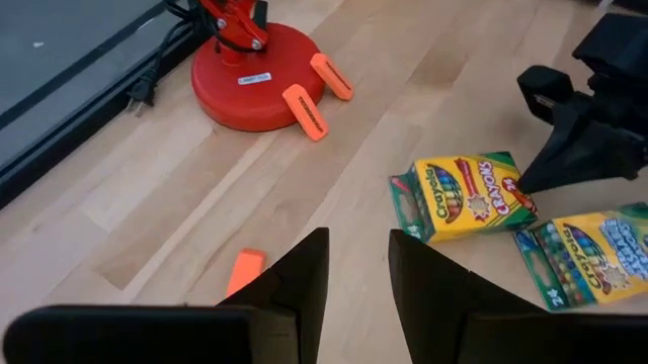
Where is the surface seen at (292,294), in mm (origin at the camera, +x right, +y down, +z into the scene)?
(-7, 21, 62)

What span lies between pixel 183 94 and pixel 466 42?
35.8cm

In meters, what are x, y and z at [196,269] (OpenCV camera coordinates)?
(-0.111, 0.072, 0.279)

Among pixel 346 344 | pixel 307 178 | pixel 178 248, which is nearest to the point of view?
pixel 346 344

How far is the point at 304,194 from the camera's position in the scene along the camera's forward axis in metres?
0.32

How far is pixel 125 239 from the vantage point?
288 mm

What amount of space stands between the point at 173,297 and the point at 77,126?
0.20 m

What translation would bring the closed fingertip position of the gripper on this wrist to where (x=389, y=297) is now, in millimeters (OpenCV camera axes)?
(42, 75, 163)

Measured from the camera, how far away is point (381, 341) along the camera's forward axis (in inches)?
10.11

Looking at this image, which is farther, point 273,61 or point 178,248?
point 273,61

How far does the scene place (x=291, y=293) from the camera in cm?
6.3

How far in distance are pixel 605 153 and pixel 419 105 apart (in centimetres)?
17.6

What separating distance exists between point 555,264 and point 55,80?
535mm

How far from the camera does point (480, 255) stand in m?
0.29

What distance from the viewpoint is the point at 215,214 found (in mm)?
302

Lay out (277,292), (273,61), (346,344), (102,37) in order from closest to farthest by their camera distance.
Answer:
(277,292), (346,344), (273,61), (102,37)

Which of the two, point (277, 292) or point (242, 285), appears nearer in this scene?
point (277, 292)

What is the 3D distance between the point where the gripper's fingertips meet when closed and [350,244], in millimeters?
187

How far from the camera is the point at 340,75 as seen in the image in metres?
0.36

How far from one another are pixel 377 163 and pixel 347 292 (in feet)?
0.43

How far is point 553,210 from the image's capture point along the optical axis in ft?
1.03

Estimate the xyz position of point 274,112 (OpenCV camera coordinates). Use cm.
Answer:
(-5.3, -7.4, 33.2)

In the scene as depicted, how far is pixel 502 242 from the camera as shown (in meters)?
0.30

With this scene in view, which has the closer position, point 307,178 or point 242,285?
point 242,285

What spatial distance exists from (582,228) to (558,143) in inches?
3.02

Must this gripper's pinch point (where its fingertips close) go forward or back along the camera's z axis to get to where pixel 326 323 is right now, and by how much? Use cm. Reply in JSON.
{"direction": "forward", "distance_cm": 15.2}

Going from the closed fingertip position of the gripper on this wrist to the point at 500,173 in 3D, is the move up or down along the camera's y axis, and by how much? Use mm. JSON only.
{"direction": "up", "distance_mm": 30}
